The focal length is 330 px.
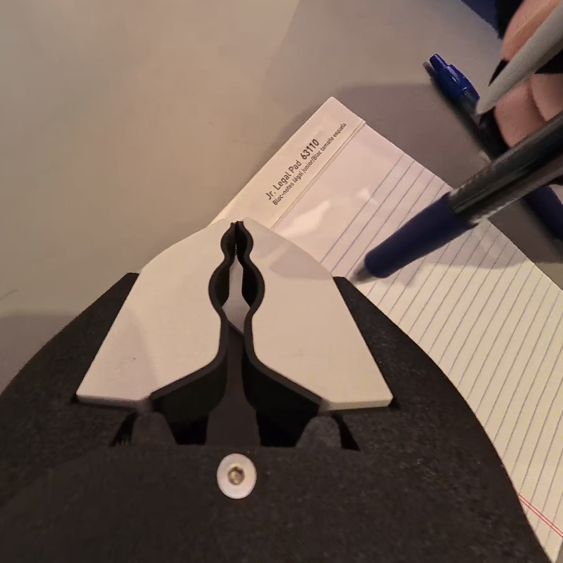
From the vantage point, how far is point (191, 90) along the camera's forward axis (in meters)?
0.152

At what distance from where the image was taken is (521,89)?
0.413 feet

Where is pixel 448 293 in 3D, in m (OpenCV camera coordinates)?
(0.080, 0.004, 0.179)

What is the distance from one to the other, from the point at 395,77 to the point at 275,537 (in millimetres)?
223

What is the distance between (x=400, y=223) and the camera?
177mm

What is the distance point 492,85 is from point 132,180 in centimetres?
13.0

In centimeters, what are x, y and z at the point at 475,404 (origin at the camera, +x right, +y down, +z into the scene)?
(8.6, 5.4, 17.3)

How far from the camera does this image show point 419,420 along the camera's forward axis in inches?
2.70

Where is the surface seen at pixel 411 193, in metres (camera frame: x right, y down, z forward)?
(0.067, -0.049, 0.183)

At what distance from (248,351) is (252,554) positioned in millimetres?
35

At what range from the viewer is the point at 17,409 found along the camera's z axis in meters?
0.058

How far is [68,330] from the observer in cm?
7.3

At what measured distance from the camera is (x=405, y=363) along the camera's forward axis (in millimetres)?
78

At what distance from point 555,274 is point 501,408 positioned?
8.3 centimetres

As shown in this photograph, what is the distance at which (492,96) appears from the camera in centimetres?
8.2

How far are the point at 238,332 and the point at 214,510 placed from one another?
3.77 inches

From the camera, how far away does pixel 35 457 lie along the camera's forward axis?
53mm
